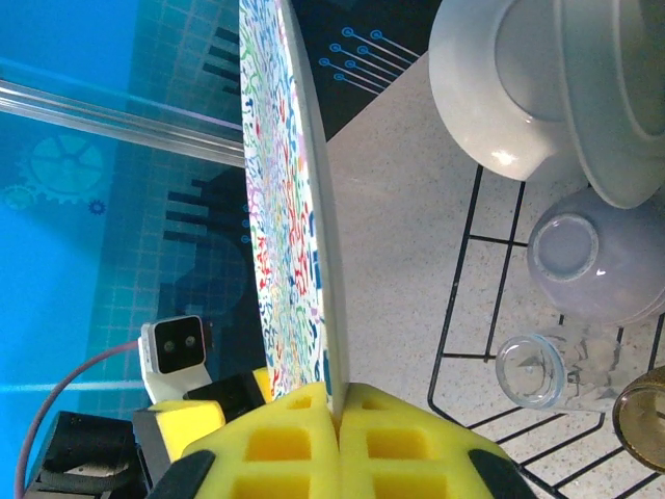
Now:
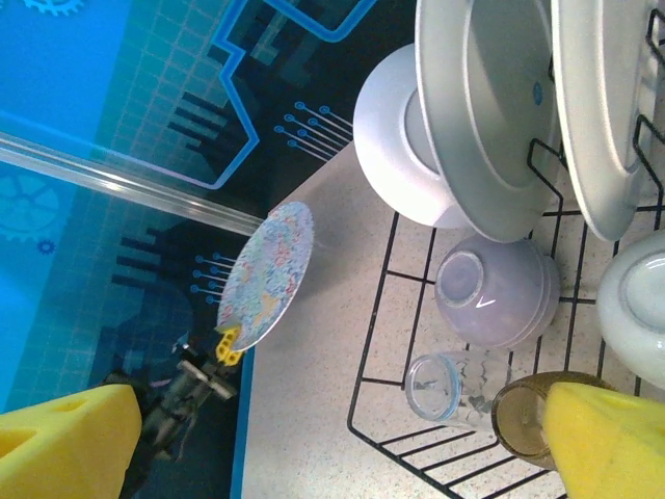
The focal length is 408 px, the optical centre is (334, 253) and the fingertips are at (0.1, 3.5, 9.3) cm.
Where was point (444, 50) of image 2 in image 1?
out of view
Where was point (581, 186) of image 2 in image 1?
out of view
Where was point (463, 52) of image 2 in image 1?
out of view
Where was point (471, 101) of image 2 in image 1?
[619, 8]
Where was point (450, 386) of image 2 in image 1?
[553, 373]
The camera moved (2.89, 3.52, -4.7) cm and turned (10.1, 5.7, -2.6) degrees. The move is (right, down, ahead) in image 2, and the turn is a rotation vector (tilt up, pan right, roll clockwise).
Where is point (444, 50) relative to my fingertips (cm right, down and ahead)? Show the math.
Same point in image 1: out of view, so can't triangulate
Estimated depth ≈ 25.3 cm
Right of the camera = (x - centre x) × depth / focal length = (444 - 334) × 25.3 / 408 = 6.8 cm
Down from the camera = (y - centre y) × depth / focal length = (50 - 253) × 25.3 / 408 = -12.6 cm
From the fingertips = (right, down, depth) - fingertips = (6.8, -12.6, 25.3) - (0.1, 3.5, 9.3) = (6.7, -16.1, 16.0) cm
Between the fingers? no
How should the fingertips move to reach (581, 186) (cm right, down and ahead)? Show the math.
Same point in image 1: out of view, so can't triangulate
Estimated depth ≈ 21.1 cm
Right of the camera = (x - centre x) × depth / focal length = (581 - 334) × 21.1 / 408 = 12.8 cm
Down from the camera = (y - centre y) × depth / focal length = (186 - 253) × 21.1 / 408 = -3.5 cm
From the fingertips = (right, down, depth) - fingertips = (12.8, -3.5, 21.1) - (0.1, 3.5, 9.3) = (12.7, -7.0, 11.8) cm
Between the fingers? no
